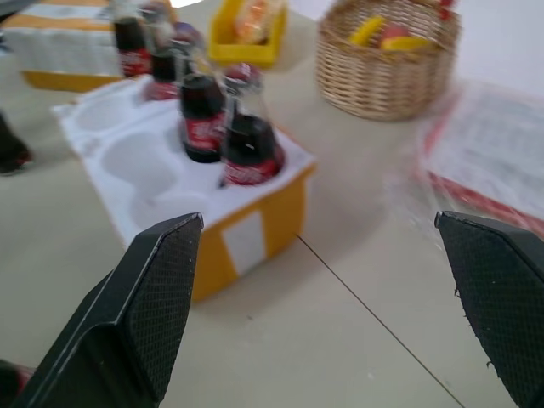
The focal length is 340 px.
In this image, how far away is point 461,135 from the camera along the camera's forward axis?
0.430m

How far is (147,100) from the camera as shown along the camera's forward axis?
37.1 centimetres

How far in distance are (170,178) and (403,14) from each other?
18.03 inches

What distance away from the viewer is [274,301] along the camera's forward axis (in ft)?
1.043

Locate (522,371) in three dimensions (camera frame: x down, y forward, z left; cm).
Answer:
(3.3, 6.5, -5.0)

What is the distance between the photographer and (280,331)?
0.983 feet

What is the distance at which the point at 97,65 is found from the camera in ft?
1.737

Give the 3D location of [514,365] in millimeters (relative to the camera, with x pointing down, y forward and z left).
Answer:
(33, 67, -50)

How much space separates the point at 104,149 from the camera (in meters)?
0.314

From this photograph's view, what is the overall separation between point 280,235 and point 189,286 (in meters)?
0.224

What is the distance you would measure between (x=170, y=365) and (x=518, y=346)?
7.1cm

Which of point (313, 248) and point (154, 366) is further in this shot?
point (313, 248)

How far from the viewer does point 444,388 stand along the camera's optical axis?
26.1 centimetres

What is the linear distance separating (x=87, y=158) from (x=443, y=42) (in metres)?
0.459

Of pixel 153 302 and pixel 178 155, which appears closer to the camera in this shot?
pixel 153 302

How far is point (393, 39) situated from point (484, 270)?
52.2 centimetres

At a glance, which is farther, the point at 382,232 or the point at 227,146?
the point at 382,232

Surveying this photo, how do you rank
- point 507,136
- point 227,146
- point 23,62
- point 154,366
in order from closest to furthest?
point 154,366, point 227,146, point 507,136, point 23,62

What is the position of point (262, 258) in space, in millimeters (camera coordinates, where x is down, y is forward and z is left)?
(52, 317, 6)

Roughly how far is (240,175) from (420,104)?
1.089 feet

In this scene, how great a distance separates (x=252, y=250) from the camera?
0.297 meters

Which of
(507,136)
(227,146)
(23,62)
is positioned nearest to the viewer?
(227,146)

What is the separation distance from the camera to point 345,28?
545 millimetres
